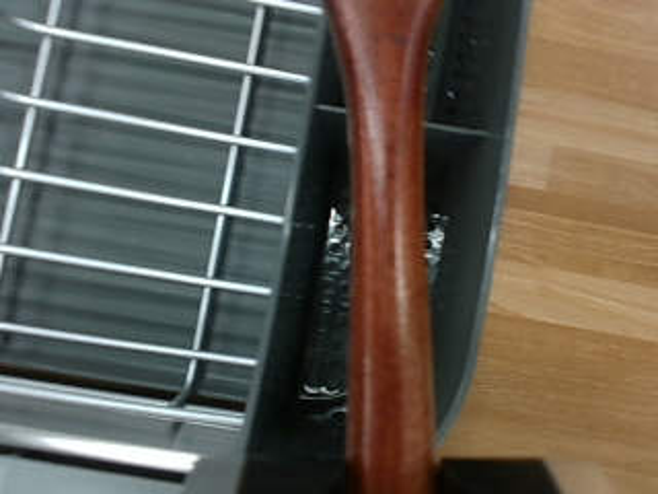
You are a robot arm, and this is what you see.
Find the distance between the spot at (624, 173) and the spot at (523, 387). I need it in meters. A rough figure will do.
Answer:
Roughly 0.12m in a straight line.
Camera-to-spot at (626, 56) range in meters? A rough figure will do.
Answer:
I'd estimate 0.33m.
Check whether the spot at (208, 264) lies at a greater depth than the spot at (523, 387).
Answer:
No.
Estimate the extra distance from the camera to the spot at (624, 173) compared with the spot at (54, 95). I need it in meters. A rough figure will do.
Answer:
Around 0.05m deeper.
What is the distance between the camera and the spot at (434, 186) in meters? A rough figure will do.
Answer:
I'd say 0.24m.
